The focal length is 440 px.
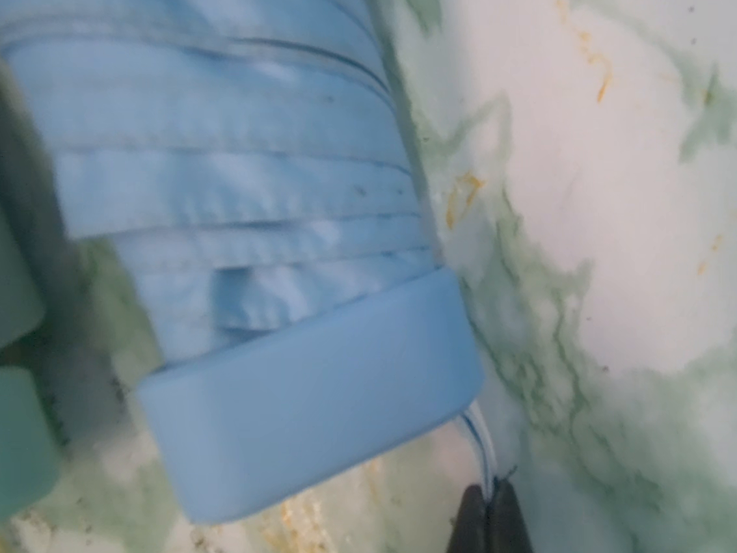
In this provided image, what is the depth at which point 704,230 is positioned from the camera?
0.272 ft

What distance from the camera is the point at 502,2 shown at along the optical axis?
9.0 centimetres

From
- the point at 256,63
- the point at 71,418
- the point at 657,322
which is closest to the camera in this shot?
the point at 256,63

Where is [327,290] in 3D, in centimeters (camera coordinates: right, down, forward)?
(-0.5, 0.2, 7.1)

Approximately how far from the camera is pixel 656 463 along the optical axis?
0.088 metres

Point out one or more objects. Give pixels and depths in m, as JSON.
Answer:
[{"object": "blue umbrella", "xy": [201, 151], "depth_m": 0.067}]

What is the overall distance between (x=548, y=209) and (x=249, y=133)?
0.200ft

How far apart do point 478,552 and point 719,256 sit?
3.00 inches

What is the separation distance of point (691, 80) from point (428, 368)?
82mm

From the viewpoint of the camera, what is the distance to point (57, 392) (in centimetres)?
11.5

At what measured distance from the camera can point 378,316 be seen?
7.1 centimetres

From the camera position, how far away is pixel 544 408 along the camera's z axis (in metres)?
0.093

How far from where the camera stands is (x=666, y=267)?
85 mm

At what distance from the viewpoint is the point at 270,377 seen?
0.232ft

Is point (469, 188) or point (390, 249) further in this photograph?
point (469, 188)

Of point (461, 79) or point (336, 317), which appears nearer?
point (336, 317)

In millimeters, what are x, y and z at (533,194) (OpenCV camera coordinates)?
(37, -17, 91)
